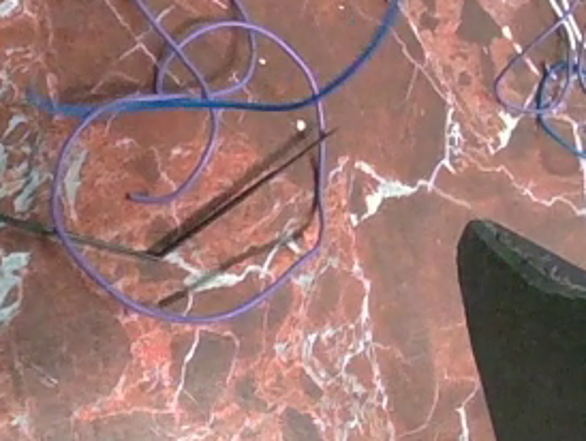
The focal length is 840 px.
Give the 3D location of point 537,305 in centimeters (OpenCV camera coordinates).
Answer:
(3.2, 1.1, 11.6)

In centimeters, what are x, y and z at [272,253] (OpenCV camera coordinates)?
(-0.7, 1.0, 25.9)

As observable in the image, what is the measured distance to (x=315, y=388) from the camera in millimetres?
260

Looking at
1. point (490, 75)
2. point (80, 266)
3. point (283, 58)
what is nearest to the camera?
point (80, 266)

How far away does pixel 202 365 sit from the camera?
235mm

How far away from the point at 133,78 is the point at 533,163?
0.19 metres

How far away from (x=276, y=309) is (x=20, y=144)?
0.09 meters

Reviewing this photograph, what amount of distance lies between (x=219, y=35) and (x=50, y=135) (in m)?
0.07

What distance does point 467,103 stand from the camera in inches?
13.42

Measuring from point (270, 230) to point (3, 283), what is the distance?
88 mm

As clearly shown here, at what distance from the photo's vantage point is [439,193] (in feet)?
1.04

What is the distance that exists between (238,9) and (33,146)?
9.1 centimetres

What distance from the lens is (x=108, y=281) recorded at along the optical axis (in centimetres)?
22.1

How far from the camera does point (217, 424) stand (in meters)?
0.23

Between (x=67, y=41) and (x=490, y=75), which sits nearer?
(x=67, y=41)

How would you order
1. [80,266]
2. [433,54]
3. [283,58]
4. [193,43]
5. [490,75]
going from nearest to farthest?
[80,266]
[193,43]
[283,58]
[433,54]
[490,75]

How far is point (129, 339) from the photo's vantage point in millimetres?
222

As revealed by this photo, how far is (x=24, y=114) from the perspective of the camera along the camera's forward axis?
21.3 centimetres

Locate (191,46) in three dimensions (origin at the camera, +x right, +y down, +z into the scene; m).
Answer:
(-0.032, -0.054, 0.254)

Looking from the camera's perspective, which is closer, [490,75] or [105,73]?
[105,73]

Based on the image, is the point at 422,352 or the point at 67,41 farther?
the point at 422,352

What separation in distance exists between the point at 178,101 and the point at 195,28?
27 millimetres

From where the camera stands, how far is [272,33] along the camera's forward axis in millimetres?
278
